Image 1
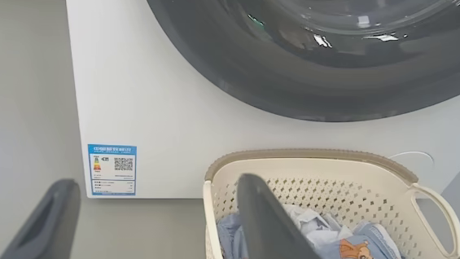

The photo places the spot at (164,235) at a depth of 566 mm.
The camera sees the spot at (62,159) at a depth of 620 mm.
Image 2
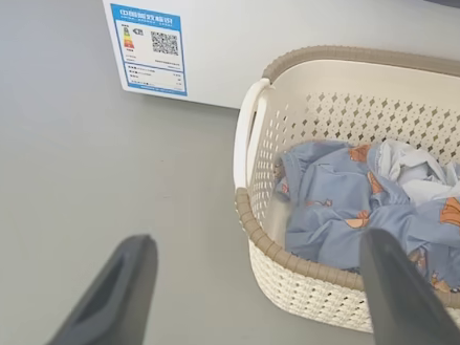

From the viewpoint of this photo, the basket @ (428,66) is 441 mm away.
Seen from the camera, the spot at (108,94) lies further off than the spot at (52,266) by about 104 mm.
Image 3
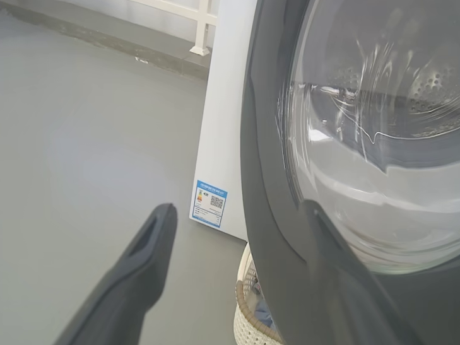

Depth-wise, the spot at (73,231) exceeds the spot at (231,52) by 174 mm.
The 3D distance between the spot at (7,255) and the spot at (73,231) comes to 110 mm.
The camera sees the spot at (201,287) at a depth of 576 mm.
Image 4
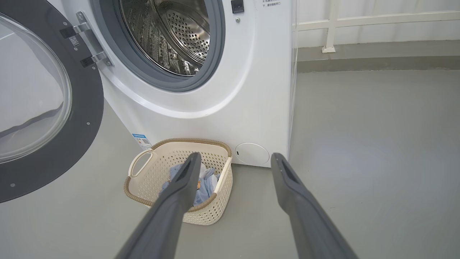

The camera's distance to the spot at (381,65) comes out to 884 mm.
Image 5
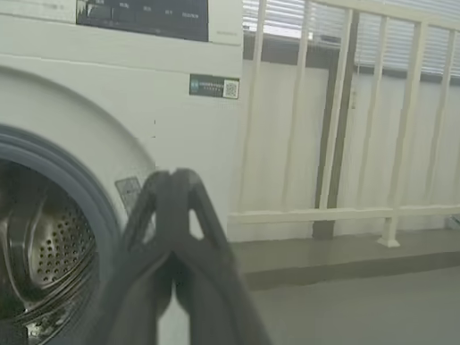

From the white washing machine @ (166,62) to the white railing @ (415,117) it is 1567 mm.
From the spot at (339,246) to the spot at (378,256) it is 144 mm.
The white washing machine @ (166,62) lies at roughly 458 mm from the camera.
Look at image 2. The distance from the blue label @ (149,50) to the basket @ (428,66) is 262 mm.
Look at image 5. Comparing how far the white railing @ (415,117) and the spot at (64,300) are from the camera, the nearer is the spot at (64,300).
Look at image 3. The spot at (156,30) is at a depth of 1203 mm.
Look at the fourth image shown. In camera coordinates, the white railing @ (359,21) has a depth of 828 mm.
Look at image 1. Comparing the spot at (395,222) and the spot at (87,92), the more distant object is the spot at (395,222).
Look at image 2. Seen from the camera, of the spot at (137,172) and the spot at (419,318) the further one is the spot at (137,172).
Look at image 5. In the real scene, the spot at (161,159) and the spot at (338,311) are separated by 1184 mm, point to point.
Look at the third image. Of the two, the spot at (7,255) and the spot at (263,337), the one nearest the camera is the spot at (263,337).
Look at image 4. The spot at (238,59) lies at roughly 360 mm from the camera.
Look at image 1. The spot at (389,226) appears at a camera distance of 577 mm.
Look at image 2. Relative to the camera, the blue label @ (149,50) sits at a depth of 502 mm.
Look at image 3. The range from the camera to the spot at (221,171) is 570 mm.
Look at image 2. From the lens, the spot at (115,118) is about 558 mm away.
